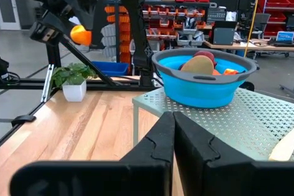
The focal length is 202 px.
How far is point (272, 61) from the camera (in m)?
4.802
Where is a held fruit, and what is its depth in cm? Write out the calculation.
Pixel: (80, 34)
Edge pixels: (70, 33), (91, 36)
Size in pixels = √((91 - 70)² + (36 - 33)²) = 21 px
True size ≈ 3.5 cm
Depth = focal length × true size / size in pixels = 202 × 3.5 / 21 = 33.7 cm
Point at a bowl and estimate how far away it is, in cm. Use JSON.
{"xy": [207, 84], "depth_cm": 31.8}
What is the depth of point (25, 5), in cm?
531.3
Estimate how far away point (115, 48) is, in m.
2.916
